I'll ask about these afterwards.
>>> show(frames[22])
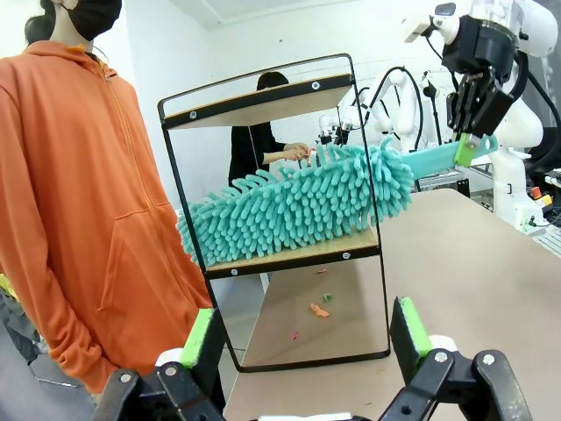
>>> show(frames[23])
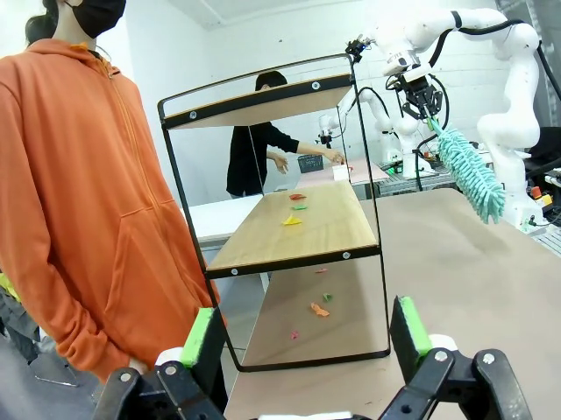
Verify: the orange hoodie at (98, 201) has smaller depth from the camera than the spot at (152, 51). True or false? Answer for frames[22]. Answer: true
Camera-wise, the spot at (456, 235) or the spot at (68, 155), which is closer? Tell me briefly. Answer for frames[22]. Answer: Should be the spot at (68, 155).
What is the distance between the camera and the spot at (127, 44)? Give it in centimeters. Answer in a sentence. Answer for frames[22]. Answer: The camera is 165.9 cm from the spot at (127, 44).
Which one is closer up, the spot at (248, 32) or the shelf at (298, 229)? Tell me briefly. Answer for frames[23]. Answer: Looks like the shelf at (298, 229).
